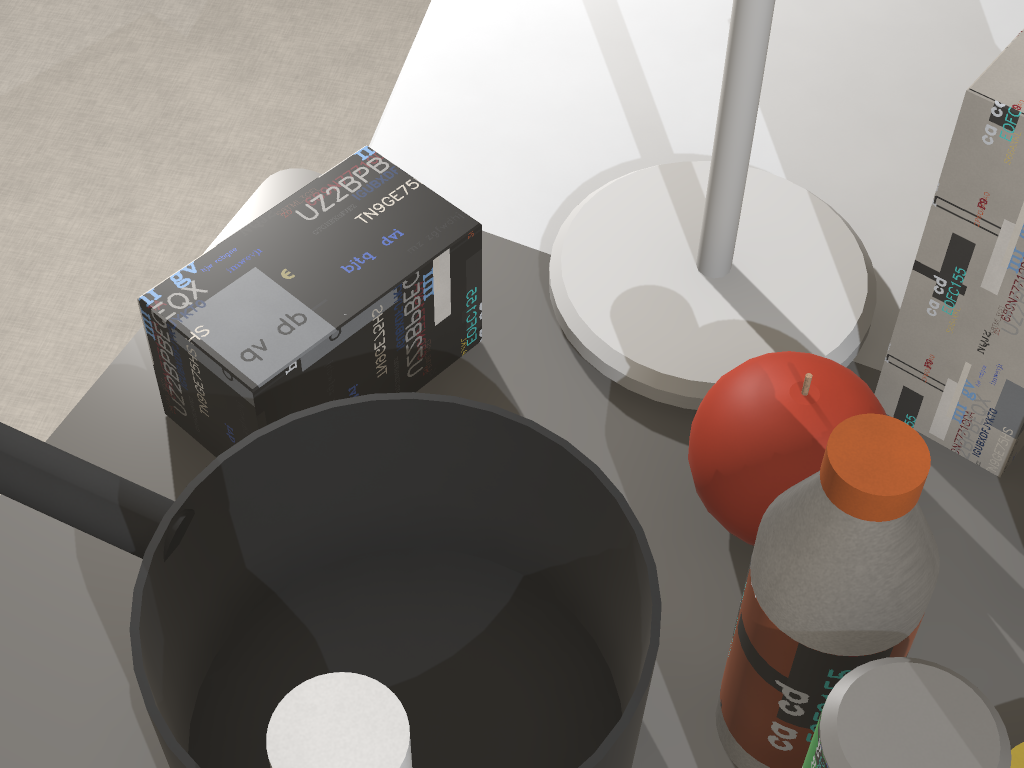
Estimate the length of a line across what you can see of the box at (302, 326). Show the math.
Real span: about 15.2 cm
Endpoints: (168, 416), (469, 216)
Apparent span = sqrt((469 - 168)^2 + (416 - 216)^2) = 361 px
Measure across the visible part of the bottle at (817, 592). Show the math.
Real span: about 5.5 cm
Endpoints: (747, 576), (922, 617)
Apparent span = sqrt((922 - 747)^2 + (617 - 576)^2) = 180 px
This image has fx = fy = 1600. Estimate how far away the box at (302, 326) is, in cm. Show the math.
Distance = focal length * real span / apparent span = 1600 * 15.2 / 361 = 67.4 cm
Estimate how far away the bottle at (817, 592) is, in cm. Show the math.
Distance = focal length * real span / apparent span = 1600 * 5.5 / 180 = 48.9 cm
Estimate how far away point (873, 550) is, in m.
0.476
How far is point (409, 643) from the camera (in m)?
0.609
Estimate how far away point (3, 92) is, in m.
1.876
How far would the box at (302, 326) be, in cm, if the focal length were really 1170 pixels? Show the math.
Distance = focal length * real span / apparent span = 1170 * 15.2 / 361 = 49.3 cm
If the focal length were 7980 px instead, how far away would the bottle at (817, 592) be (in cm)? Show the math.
Distance = focal length * real span / apparent span = 7980 * 5.5 / 180 = 243.8 cm
